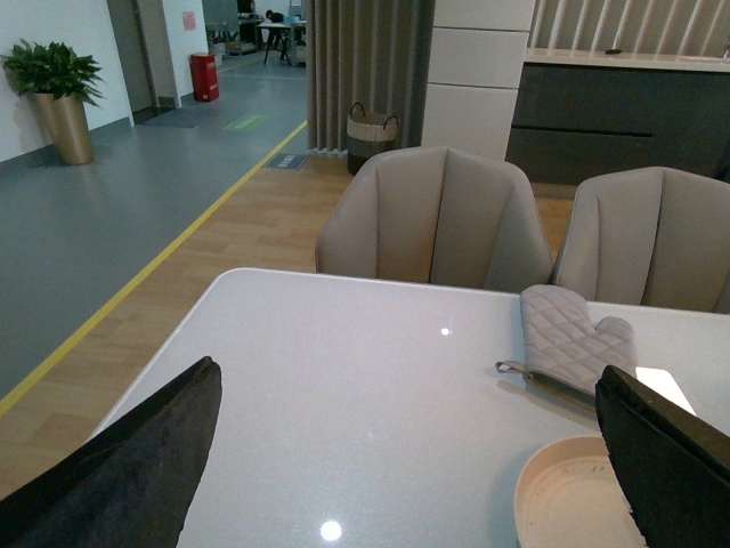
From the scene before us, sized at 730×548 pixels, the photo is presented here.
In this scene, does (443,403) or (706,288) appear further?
(706,288)

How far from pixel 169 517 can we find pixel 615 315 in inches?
31.56

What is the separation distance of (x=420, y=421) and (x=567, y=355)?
22.2 centimetres

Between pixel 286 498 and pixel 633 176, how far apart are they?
31.19 inches

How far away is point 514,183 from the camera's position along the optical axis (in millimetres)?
826

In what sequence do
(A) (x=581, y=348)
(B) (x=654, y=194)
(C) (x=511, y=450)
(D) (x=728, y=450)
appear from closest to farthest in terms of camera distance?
(D) (x=728, y=450)
(C) (x=511, y=450)
(A) (x=581, y=348)
(B) (x=654, y=194)

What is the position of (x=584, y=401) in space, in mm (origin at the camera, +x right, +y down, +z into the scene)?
(268, 147, 551)

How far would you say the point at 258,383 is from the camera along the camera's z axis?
0.583 metres

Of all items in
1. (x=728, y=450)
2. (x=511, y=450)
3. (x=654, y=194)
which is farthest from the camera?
(x=654, y=194)

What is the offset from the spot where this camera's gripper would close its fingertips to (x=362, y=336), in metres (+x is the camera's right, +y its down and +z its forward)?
(-0.012, 0.062, 0.575)

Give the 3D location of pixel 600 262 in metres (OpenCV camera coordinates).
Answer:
(0.443, -0.034, 0.849)

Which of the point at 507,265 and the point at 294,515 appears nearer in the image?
the point at 294,515

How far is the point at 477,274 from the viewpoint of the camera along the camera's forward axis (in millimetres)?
897

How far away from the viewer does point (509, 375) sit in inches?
23.75

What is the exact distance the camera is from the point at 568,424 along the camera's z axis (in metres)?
0.530

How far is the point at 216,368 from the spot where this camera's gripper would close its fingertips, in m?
0.041

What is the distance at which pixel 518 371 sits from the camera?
1.924 feet

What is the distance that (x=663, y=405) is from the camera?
8.3 centimetres

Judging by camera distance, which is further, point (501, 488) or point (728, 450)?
point (501, 488)

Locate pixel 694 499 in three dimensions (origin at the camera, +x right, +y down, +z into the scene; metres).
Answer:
(0.053, 0.035, 0.073)

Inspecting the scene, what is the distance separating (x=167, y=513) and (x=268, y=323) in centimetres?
63.3

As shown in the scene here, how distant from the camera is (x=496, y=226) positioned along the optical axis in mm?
855

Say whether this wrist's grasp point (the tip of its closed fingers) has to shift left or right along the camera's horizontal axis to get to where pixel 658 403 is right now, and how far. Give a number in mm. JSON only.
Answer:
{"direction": "right", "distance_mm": 46}

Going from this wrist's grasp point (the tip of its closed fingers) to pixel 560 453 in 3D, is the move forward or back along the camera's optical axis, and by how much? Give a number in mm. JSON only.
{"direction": "forward", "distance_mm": 366}

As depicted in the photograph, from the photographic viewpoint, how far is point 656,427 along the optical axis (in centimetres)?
8.0

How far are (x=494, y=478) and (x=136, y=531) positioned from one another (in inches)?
18.01

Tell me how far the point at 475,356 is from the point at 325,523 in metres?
0.310
